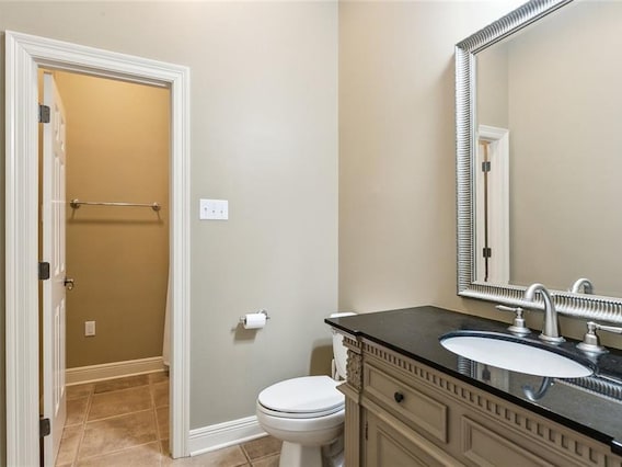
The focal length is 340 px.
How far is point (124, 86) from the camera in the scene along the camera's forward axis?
2675mm

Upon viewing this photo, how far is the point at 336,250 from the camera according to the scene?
7.17ft

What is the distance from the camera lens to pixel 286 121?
202 cm

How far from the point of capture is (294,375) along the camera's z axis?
2054mm

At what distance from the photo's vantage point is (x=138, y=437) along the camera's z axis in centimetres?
189

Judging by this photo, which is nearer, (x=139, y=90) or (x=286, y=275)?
(x=286, y=275)

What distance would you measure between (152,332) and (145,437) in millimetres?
1054

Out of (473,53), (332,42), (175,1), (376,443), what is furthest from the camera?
(332,42)

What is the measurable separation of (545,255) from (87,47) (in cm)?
206

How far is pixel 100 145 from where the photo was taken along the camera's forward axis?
261cm

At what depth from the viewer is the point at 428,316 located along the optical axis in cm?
133

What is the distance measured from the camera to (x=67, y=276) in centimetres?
248

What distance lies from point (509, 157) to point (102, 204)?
272cm

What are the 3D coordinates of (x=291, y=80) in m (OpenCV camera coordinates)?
(-0.12, -0.92, 2.04)

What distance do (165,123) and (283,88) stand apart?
1.36 metres

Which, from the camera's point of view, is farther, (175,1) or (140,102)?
(140,102)

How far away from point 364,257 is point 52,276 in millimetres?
1583

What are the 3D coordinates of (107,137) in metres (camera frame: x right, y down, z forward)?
(-1.61, -0.76, 2.63)

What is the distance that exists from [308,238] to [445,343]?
1150 mm

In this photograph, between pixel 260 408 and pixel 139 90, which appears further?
pixel 139 90

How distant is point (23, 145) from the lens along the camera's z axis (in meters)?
1.42

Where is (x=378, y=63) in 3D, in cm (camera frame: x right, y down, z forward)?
(36, -91, 182)

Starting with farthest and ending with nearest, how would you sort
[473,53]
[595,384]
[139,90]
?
[139,90] → [473,53] → [595,384]
